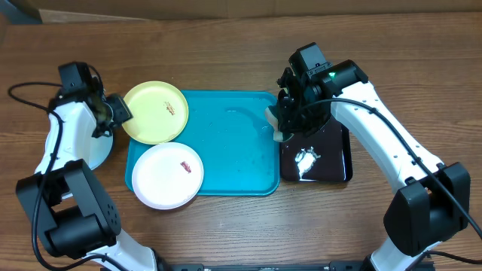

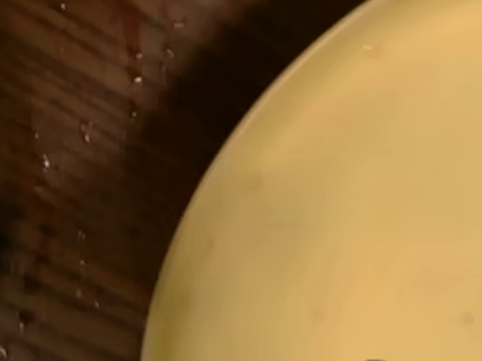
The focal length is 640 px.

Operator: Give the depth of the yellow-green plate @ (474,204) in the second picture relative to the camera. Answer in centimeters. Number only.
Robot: 16.5
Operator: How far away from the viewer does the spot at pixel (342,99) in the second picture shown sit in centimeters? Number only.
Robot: 14.4
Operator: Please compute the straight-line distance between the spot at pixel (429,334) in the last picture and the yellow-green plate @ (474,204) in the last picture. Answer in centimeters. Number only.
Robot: 3.6
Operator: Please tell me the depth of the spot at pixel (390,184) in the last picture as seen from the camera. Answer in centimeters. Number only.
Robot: 15.7
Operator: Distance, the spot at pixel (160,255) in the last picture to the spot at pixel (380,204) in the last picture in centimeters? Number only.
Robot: 5.6
